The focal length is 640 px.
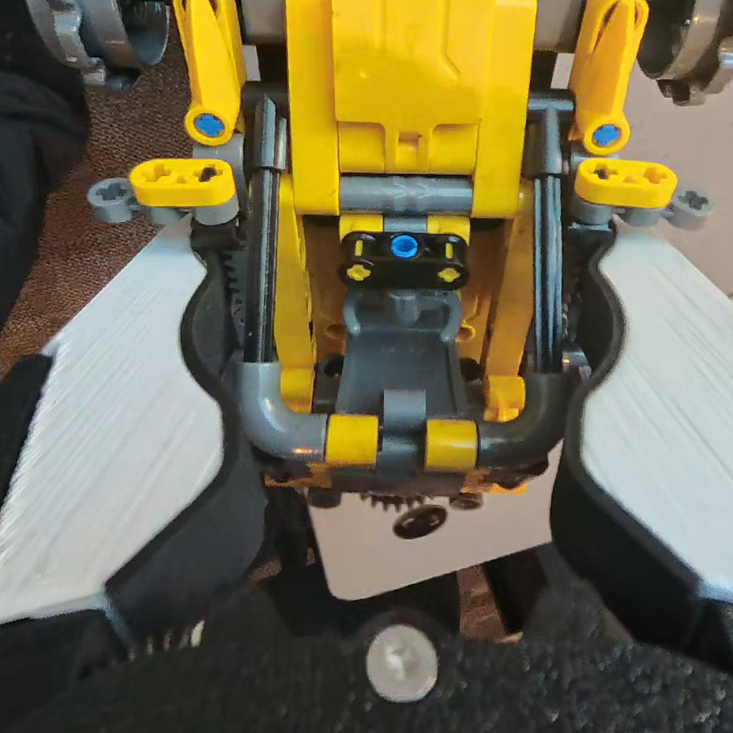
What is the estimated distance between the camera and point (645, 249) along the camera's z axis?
10.5cm

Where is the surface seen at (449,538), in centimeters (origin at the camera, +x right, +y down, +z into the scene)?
(5.6, 10.4, 43.7)

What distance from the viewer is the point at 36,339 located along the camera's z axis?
1079 millimetres

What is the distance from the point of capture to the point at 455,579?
1.12 meters

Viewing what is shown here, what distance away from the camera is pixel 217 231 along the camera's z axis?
0.11m

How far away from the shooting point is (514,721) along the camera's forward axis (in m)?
0.05

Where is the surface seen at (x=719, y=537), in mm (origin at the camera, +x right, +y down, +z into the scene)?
(37, 17, 68)

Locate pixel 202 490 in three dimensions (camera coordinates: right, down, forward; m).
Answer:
(-0.017, 0.012, 0.074)

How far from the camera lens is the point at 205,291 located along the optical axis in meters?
0.10

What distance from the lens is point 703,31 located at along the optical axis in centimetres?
9.5

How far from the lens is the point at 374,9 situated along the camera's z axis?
90 mm

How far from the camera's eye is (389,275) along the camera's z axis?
0.11 meters
